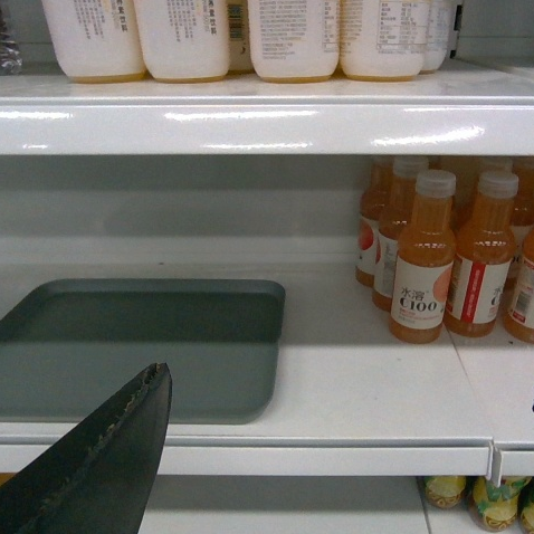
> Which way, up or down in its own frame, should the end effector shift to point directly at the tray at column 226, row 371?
Shift down.
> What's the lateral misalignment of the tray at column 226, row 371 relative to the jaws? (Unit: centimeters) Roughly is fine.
From here, 10cm left.
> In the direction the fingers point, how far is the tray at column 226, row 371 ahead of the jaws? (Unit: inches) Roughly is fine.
That'd be 11in.
